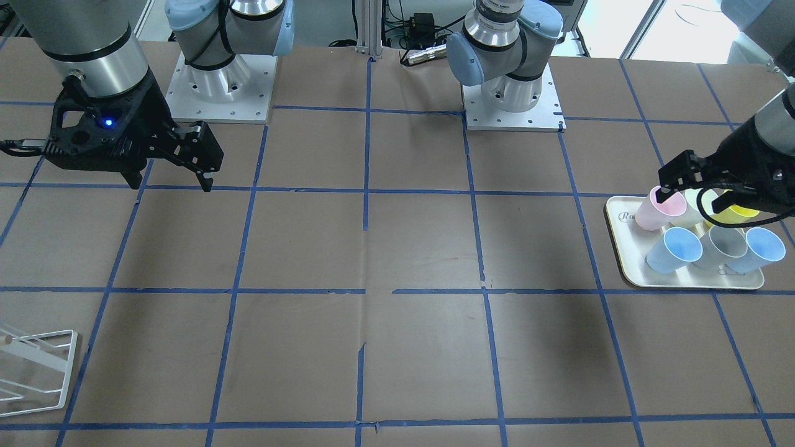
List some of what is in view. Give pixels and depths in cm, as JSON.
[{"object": "aluminium frame post", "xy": [369, 12], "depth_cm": 109.0}, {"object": "white wire cup rack", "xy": [35, 369], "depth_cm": 74.4}]
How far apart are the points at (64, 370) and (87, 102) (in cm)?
57.7
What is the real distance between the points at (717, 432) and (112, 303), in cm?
111.7
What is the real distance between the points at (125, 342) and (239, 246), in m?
0.260
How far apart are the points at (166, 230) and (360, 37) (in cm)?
68.7
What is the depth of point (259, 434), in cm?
71.9
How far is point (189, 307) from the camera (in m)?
0.823
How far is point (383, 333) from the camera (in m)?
0.811
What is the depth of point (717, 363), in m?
0.817
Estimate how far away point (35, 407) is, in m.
0.719
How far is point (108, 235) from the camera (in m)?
0.889
